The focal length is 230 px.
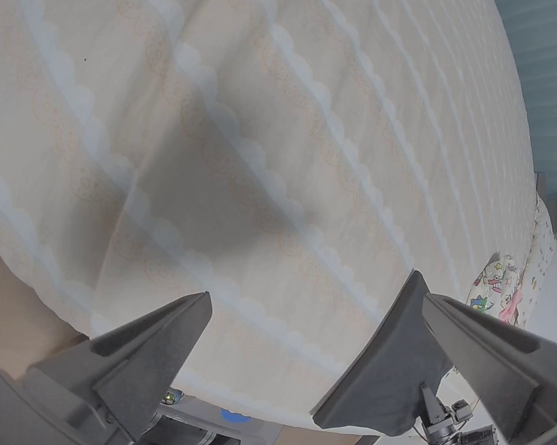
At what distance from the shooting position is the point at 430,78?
0.23 metres

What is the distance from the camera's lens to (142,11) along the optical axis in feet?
0.32

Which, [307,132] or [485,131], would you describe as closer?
[307,132]

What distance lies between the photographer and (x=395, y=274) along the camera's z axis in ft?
0.82

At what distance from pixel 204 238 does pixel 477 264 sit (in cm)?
55.4

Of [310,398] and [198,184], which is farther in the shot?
[310,398]

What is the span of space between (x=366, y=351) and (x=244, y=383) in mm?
144

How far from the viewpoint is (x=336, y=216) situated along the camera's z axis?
196mm

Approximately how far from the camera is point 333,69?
16.6 centimetres

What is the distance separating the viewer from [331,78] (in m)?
0.17

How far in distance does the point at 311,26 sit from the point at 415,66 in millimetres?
161

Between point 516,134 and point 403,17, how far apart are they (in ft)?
2.46

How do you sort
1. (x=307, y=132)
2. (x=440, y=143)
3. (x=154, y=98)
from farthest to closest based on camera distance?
(x=440, y=143)
(x=307, y=132)
(x=154, y=98)

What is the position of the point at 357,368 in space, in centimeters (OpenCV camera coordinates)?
(8.5, 17.3, 24.0)

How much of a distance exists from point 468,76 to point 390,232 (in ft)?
1.18

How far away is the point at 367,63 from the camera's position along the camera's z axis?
18.1cm

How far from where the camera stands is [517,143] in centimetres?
51.8

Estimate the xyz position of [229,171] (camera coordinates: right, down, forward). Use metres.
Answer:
(-0.033, -0.033, 0.150)

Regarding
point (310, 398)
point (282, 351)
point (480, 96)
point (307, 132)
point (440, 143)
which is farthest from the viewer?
point (480, 96)

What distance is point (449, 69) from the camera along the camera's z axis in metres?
0.25

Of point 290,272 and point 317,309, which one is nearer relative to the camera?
point 290,272

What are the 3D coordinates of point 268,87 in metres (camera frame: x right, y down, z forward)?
(-0.010, -0.095, 0.148)

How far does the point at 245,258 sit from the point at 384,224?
14.8cm
